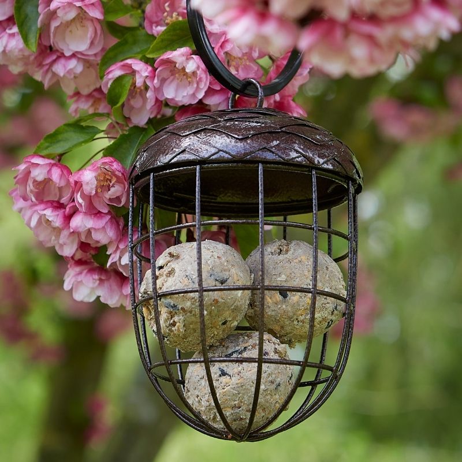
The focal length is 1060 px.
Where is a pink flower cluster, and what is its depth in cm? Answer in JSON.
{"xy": [78, 222], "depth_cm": 66.1}
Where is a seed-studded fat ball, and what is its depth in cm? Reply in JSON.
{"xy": [188, 303], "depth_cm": 60.4}
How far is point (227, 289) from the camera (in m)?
0.59
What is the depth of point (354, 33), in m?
0.47
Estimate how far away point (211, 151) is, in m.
0.59
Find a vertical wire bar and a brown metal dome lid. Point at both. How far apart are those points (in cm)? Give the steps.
Vertical wire bar: pixel (260, 298), depth ≈ 58.5 cm
Brown metal dome lid: pixel (235, 160), depth ≈ 58.8 cm
Difference across the image ≈ 7.8 cm
Depth difference = 58.8 - 58.5 = 0.3 cm
Distance = √(difference across the image² + depth difference²) = √(7.8² + 0.3²) = 7.8 cm
